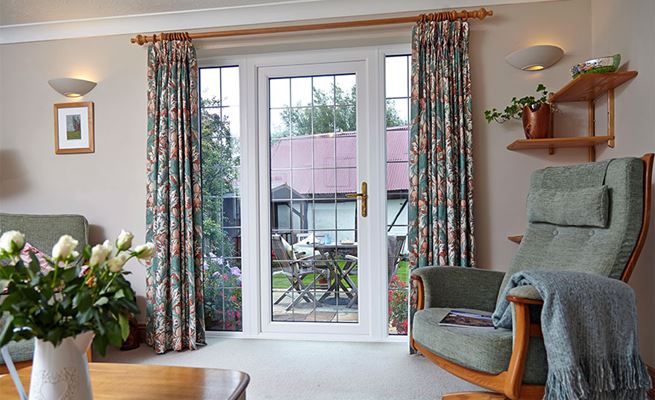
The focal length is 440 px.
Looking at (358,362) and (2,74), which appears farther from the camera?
(2,74)

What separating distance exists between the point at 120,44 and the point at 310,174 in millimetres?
1658

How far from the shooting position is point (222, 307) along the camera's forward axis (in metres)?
3.29

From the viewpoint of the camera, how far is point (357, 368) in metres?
2.59

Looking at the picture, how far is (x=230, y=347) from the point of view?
3.00 meters

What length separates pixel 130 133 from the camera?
318cm

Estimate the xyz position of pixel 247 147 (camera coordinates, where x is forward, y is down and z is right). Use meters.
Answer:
(3.18, -0.38, -0.57)

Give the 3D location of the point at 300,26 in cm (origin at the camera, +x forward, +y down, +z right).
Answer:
(290, -114, -18)

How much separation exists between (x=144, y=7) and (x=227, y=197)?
1403 mm

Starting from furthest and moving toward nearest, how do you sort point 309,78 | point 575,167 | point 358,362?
point 309,78 → point 358,362 → point 575,167

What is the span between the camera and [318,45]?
302 cm

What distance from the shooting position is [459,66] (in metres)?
2.73

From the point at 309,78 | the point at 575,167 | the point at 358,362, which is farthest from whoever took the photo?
the point at 309,78

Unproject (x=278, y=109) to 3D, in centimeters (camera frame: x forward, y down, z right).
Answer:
(320, -65, -35)

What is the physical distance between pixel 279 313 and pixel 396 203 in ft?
3.81

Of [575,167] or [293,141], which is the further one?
[293,141]

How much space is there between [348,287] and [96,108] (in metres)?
2.23

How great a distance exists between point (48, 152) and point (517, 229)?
3353mm

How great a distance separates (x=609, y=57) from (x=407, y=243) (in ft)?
5.02

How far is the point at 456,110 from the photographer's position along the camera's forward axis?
274 cm

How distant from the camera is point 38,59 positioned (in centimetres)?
331

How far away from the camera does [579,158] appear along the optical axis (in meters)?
2.76

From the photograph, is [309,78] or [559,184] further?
[309,78]
